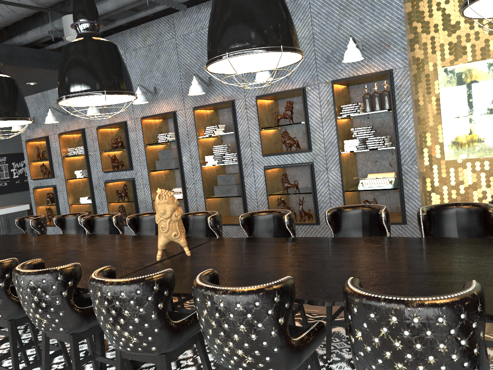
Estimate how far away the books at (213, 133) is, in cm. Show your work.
Edge pixels: (203, 134), (224, 132)
True span ~ 31.5 cm
Span in the image = sqrt((224 - 203)**2 + (134 - 132)**2) = 21 px
Focal length ~ 430 px
Distance = focal length * true span / span in the image = 430 * 31.5 / 21 = 645.0 cm
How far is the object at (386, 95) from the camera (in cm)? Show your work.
Edge pixels: (385, 81), (386, 110)
True span ~ 34.7 cm
Span in the image = sqrt((386 - 385)**2 + (110 - 81)**2) = 29 px
Distance = focal length * true span / span in the image = 430 * 34.7 / 29 = 514.5 cm
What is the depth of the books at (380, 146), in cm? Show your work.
Edge pixels: (366, 144), (392, 146)
True span ~ 32.4 cm
Span in the image = sqrt((392 - 366)**2 + (146 - 144)**2) = 26 px
Distance = focal length * true span / span in the image = 430 * 32.4 / 26 = 535.8 cm
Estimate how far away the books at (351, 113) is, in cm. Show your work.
Edge pixels: (339, 113), (363, 113)
True span ~ 30.1 cm
Span in the image = 363 - 339 = 24 px
Distance = focal length * true span / span in the image = 430 * 30.1 / 24 = 539.3 cm
